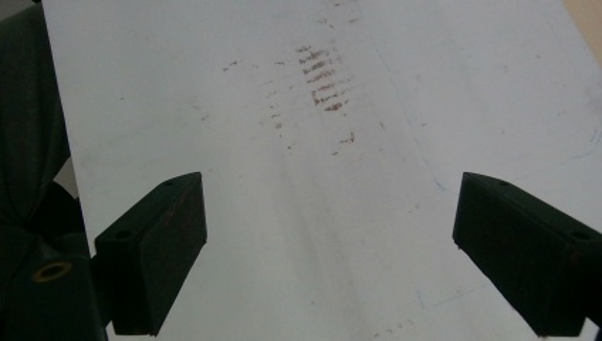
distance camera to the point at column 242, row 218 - 26.8 centimeters
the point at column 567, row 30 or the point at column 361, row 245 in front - the point at column 361, row 245
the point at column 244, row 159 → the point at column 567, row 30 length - 34.8 centimeters
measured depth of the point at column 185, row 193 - 8.5 centimeters
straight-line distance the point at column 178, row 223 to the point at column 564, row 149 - 34.7 centimeters
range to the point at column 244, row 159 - 27.8 centimeters
